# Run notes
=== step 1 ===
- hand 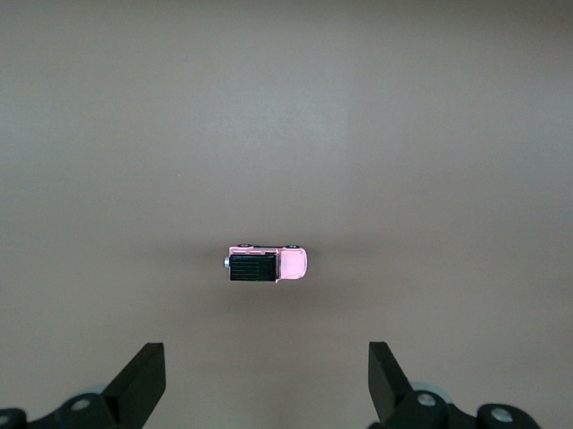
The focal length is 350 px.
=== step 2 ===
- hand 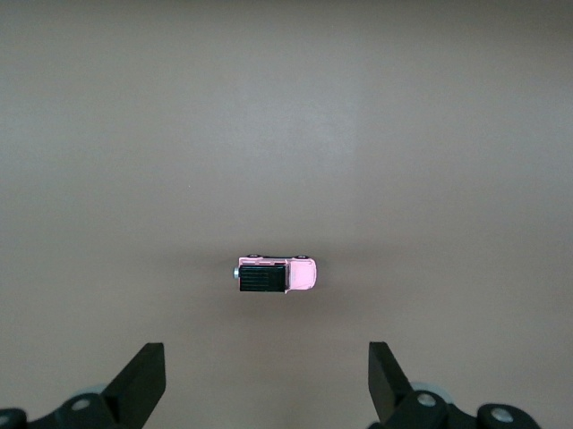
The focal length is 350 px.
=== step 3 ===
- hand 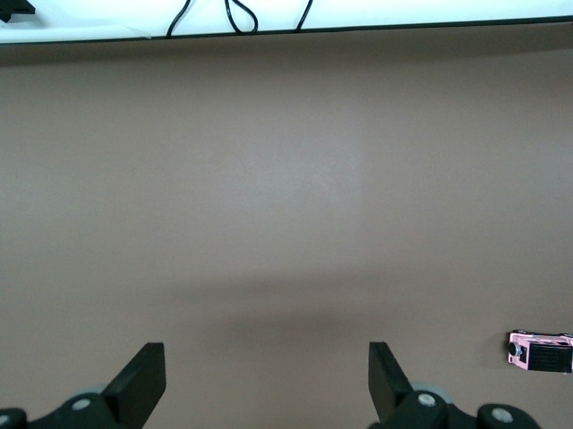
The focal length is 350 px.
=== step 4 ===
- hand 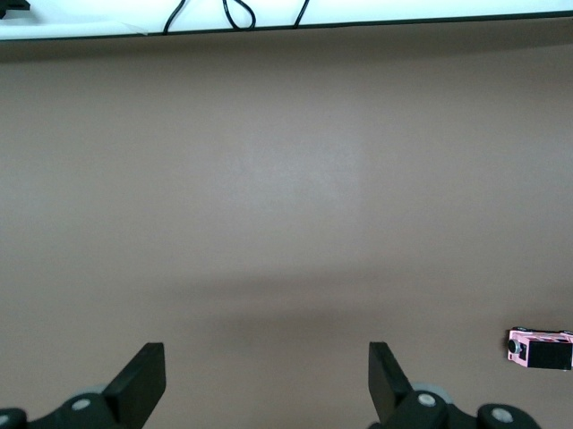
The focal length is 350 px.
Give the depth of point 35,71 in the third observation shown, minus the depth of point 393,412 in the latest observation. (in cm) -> 47.5 cm
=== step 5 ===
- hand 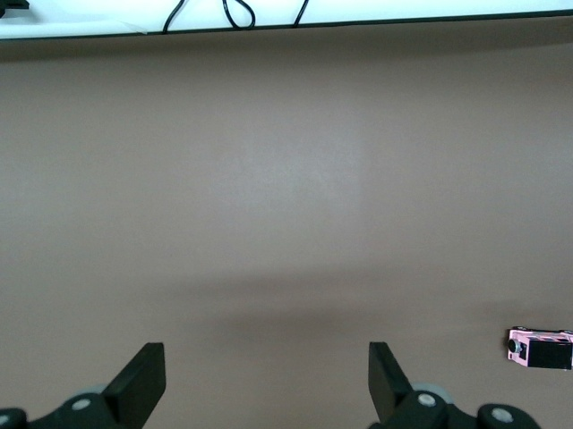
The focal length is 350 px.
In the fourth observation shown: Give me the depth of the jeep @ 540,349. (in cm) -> About 53.3 cm
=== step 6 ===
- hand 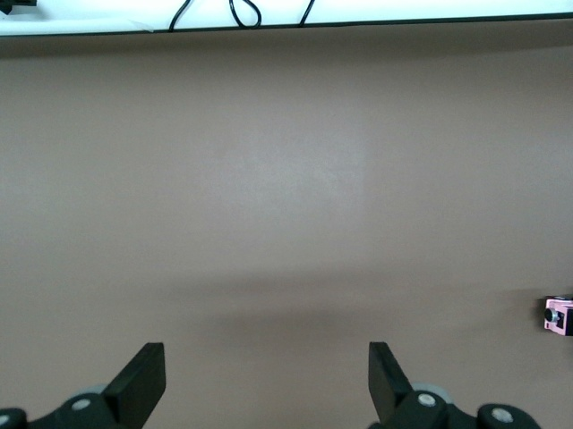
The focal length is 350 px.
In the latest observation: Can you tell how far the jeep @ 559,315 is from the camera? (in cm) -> About 56.4 cm
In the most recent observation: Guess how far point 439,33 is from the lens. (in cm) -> About 58.6 cm
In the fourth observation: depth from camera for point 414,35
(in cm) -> About 58.5 cm
